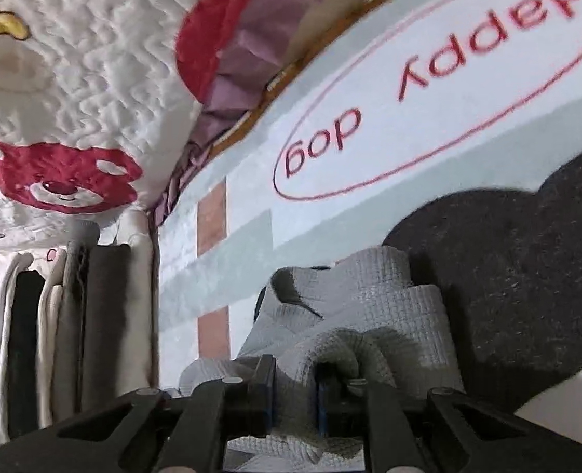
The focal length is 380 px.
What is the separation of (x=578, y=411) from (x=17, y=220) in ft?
2.420

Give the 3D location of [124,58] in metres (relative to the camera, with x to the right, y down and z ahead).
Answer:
(-0.137, -0.152, 0.280)

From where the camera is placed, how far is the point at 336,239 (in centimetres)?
23.6

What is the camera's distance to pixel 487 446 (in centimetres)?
5.8

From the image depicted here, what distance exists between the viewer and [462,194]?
0.170 metres

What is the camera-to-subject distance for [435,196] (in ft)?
0.598

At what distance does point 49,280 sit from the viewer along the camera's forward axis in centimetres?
44.8

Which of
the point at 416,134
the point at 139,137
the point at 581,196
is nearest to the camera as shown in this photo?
the point at 581,196

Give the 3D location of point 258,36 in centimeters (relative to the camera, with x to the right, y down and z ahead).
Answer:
(-2.5, -15.6, 27.3)

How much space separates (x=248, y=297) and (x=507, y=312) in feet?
0.679

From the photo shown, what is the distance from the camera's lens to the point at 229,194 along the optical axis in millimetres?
365

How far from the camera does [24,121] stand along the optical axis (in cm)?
32.5

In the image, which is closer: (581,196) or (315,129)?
(581,196)

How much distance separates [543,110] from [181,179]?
414 millimetres

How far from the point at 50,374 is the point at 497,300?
48.5cm

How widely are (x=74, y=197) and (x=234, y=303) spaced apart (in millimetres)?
326

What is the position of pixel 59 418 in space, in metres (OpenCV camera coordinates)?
(-0.290, 0.219, 0.383)

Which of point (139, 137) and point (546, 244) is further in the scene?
point (139, 137)

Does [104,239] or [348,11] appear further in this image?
[104,239]

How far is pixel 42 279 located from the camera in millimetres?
459

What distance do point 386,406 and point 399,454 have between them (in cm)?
2.1

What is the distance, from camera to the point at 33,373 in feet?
1.271

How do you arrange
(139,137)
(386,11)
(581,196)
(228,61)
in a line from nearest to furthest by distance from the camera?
1. (581,196)
2. (386,11)
3. (228,61)
4. (139,137)
